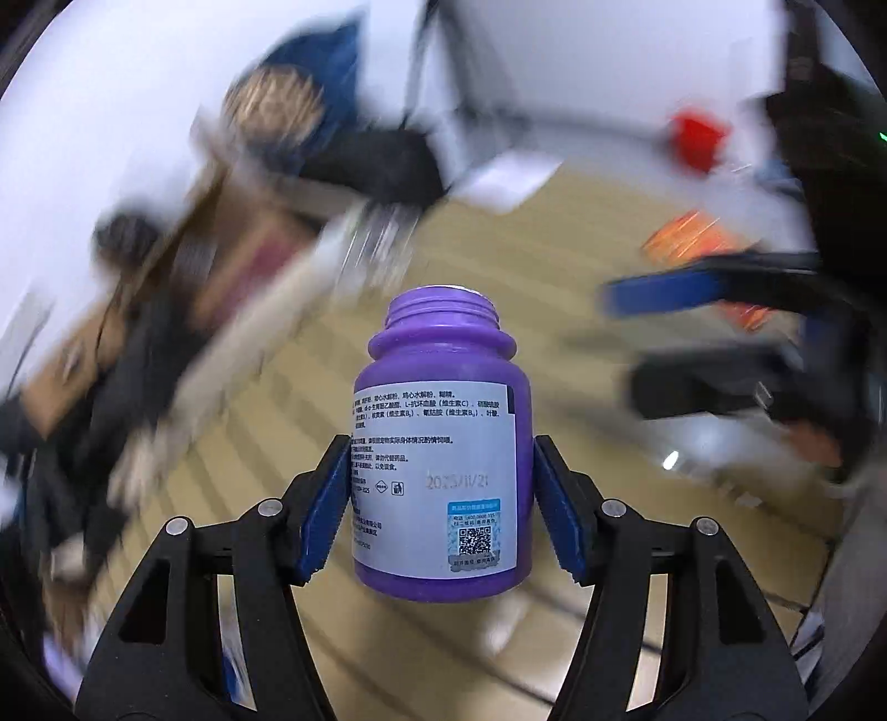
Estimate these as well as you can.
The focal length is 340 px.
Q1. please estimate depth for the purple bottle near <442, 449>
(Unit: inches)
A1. Approximately 3.3 in.

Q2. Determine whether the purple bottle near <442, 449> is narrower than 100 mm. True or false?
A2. True

